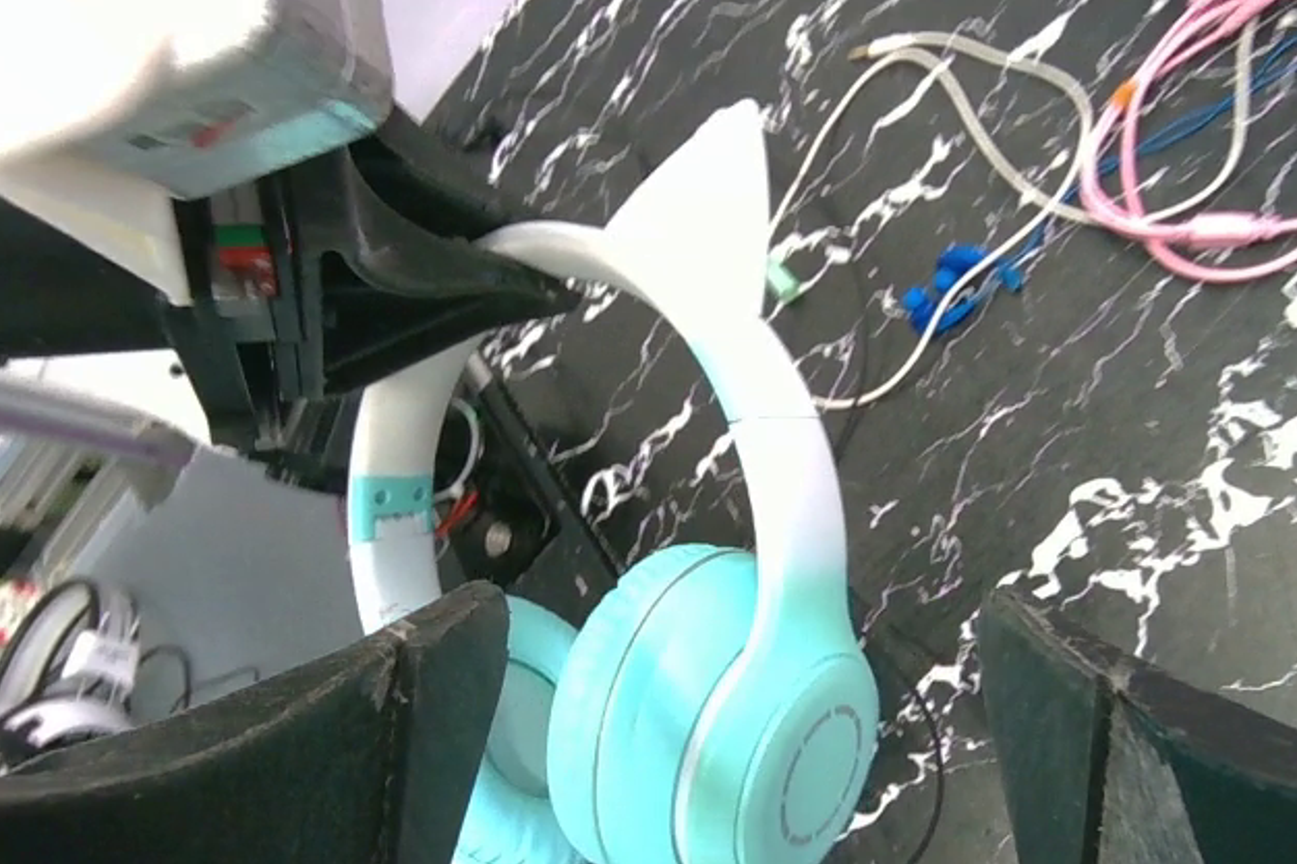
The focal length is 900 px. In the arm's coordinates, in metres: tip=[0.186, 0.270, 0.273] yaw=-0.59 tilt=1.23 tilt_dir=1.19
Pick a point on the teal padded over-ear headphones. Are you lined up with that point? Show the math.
Teal padded over-ear headphones: pixel (701, 744)
Spot straight below the gripper: (1082, 698)
Error right in the image ≈ -0.034 m
Error up in the image ≈ -0.021 m
Image right, in the arm's axes = (cos(yaw), sin(yaw)) = (cos(-0.59), sin(-0.59)) = (0.831, -0.556)
Image up, in the arm's axes = (-sin(yaw), cos(yaw)) = (0.556, 0.831)
Move = error right · image right + error up · image up = -0.034 · (0.831, -0.556) + (-0.021) · (0.556, 0.831) = (-0.040, 0.001) m
Target = tip + move = (0.186, 0.270) + (-0.040, 0.001) = (0.146, 0.271) m
Distance to move = √((-0.040)² + 0.001²) = 0.040 m
Lined up (within 0.02 m)? 0.040 ≥ 0.02, so no
